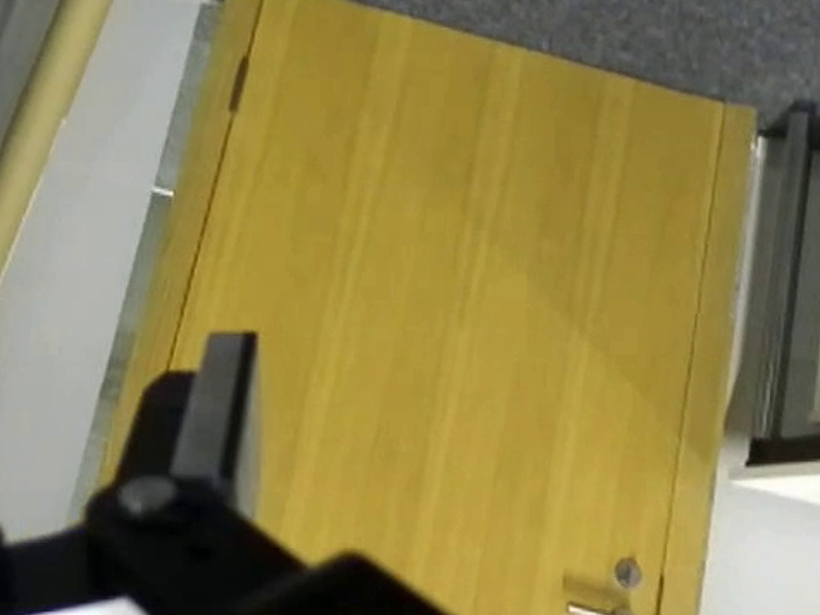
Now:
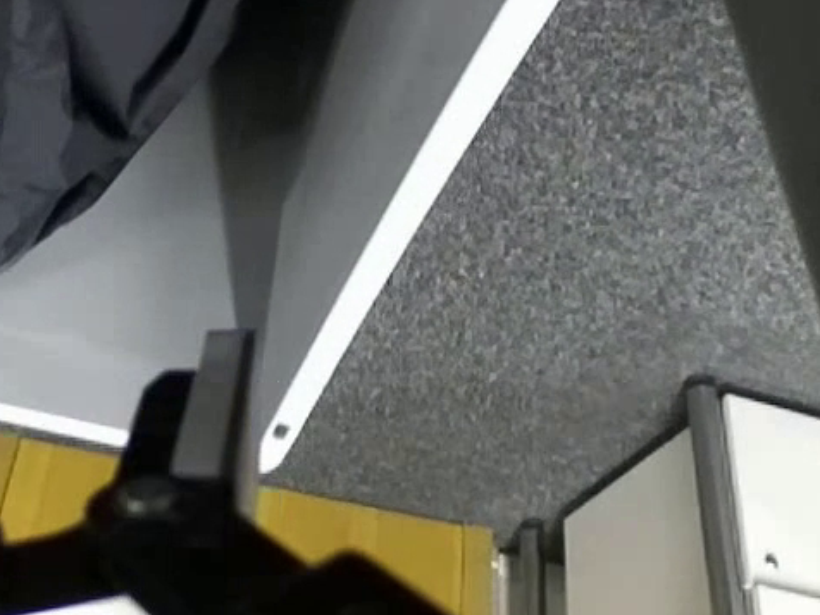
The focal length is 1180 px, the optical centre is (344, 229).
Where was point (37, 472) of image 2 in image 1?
[285, 11]
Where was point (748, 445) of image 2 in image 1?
out of view
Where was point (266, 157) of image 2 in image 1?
out of view
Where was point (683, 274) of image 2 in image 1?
out of view
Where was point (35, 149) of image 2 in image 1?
out of view
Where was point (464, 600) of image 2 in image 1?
[717, 179]
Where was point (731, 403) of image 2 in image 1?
out of view
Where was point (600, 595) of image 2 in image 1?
out of view
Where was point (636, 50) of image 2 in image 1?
out of view
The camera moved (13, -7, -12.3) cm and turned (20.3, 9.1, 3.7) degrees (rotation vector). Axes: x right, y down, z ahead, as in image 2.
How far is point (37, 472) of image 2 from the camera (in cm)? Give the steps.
In image 1: (285, 11)
Lens distortion: small
Without the rotation = (285, 11) rotated by (-20.3, -9.1, -3.7) degrees = (92, 445)
Parallax in x = 92 - 37 = 55 px
Pixels from centre = 92 - 344 = -252 px
Depth = (focal length * move right - pixels from centre * move ahead) / parallax = (1180 * 13 - (-252) * (-12.3)) / 55 = (15340 - 3099.6) / 55 = 12240.4 / 55 = 222.6 cm
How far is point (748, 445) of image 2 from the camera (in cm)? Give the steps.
In image 1: out of view, so can't triangulate
Depth by eye: about 185.4 cm
